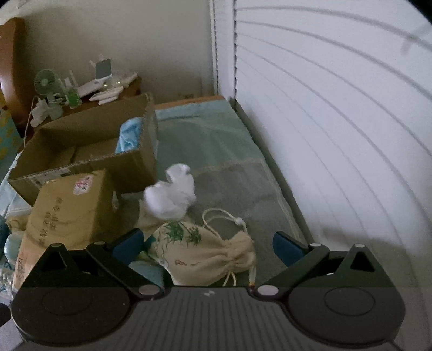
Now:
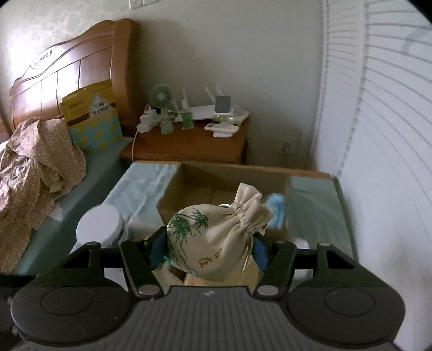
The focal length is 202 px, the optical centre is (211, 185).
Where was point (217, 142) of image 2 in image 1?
[102, 108]
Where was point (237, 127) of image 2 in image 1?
[121, 88]
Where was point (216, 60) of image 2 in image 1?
[98, 31]
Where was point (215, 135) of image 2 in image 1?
[100, 103]
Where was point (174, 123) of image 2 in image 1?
[63, 107]
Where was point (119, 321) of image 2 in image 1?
on the gripper
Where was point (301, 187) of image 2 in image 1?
[183, 114]
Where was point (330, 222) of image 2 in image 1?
[227, 139]
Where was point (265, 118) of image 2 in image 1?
[158, 76]
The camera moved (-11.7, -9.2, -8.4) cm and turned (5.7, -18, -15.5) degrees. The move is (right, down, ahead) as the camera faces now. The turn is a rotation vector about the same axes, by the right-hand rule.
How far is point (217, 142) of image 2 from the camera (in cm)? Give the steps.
Match in image 1: (102, 108)
Lens distortion: too large to triangulate
Estimated depth ≈ 73.3 cm
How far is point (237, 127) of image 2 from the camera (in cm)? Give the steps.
Match in image 1: (121, 88)
Lens distortion: too large to triangulate
Estimated depth ≈ 74.8 cm
